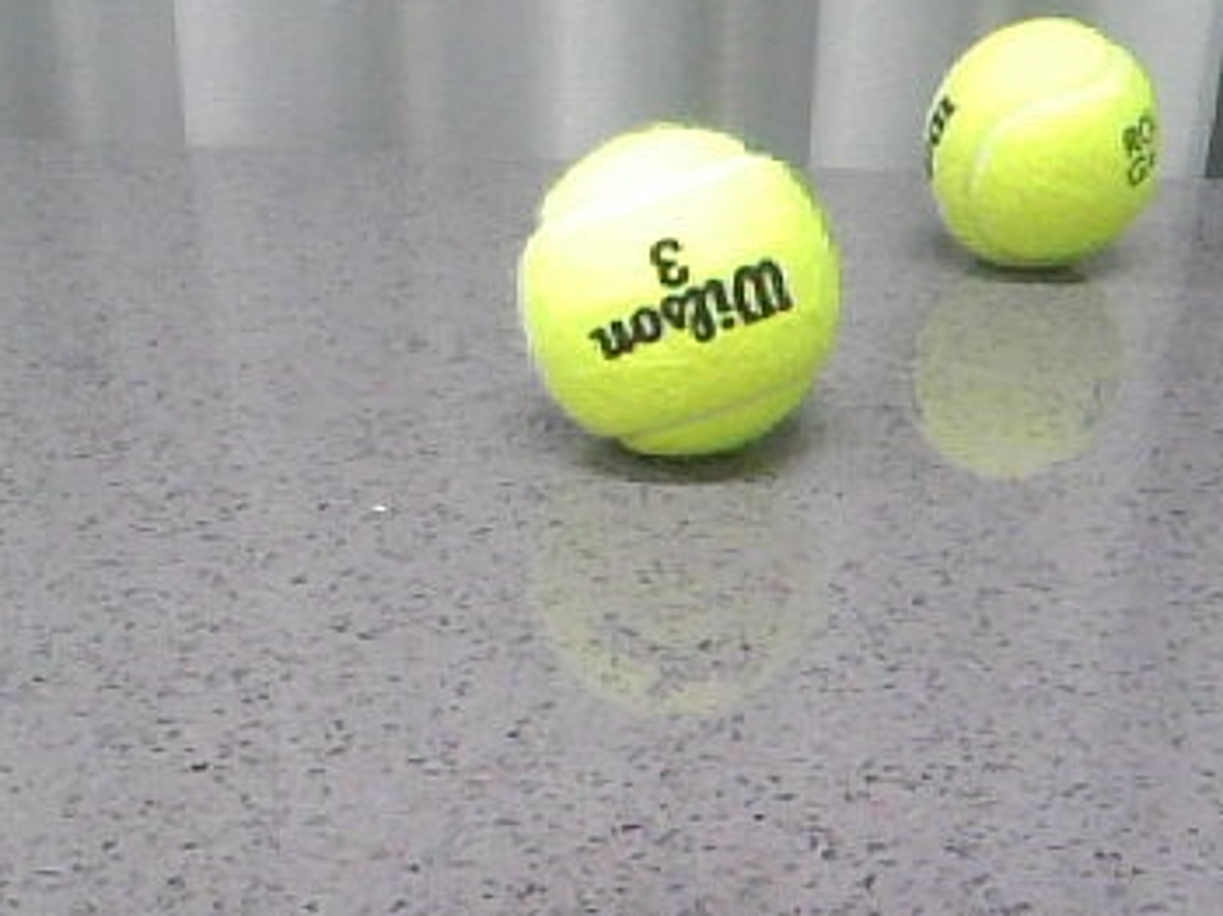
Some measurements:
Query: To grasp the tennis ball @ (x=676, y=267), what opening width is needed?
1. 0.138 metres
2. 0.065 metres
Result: 2. 0.065 metres
